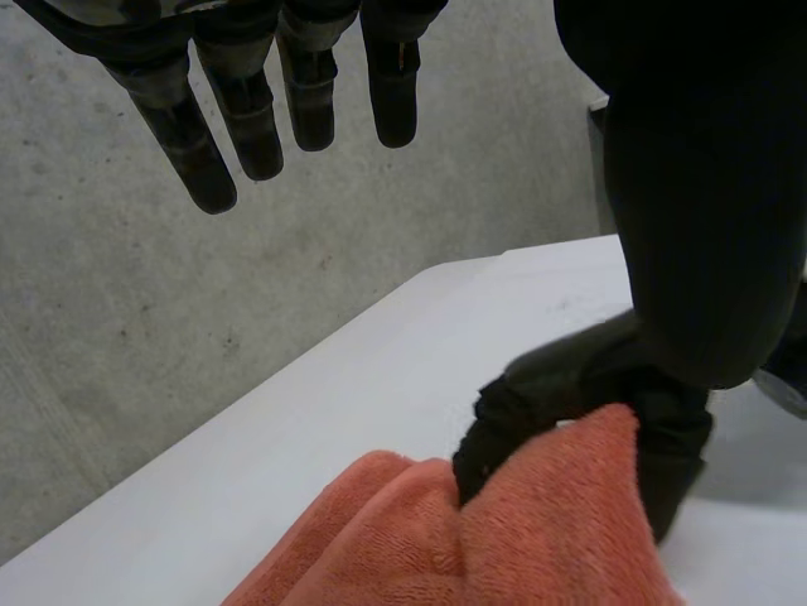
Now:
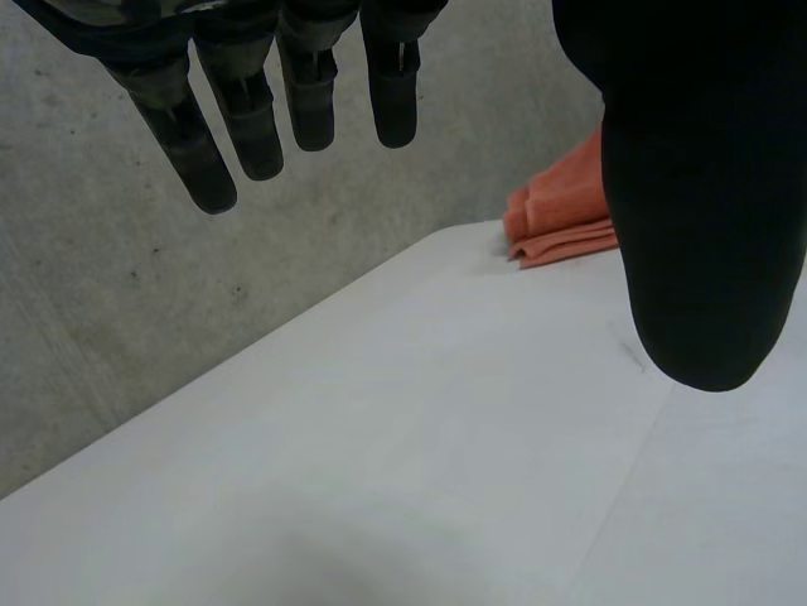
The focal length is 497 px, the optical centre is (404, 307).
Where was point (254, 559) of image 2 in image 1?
out of view
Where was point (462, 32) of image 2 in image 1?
[441, 74]
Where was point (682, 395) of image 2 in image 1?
hidden
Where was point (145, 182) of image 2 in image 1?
[133, 241]
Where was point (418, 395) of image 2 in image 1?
[410, 452]
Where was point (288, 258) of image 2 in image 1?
[278, 306]
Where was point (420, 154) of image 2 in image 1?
[406, 195]
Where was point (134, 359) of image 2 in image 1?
[125, 418]
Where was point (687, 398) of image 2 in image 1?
hidden
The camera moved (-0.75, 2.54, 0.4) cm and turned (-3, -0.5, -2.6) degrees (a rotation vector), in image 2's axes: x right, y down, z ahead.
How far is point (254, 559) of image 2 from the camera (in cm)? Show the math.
Match in image 1: out of view, so can't triangulate
Depth by eye ≈ 29.9 cm
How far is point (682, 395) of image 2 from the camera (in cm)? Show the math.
Match in image 1: hidden, so can't triangulate
Depth by eye ≈ 30.9 cm
